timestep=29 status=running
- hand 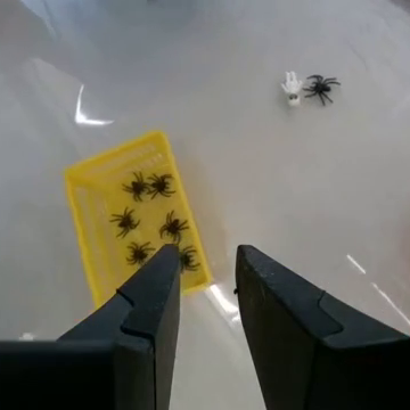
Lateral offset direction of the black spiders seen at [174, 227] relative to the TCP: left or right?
Left.
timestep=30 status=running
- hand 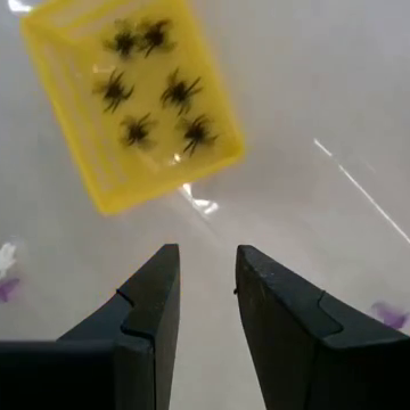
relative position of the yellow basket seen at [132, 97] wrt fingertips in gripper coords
5.0 cm to the left / 3.1 cm up / 21.6 cm forward.
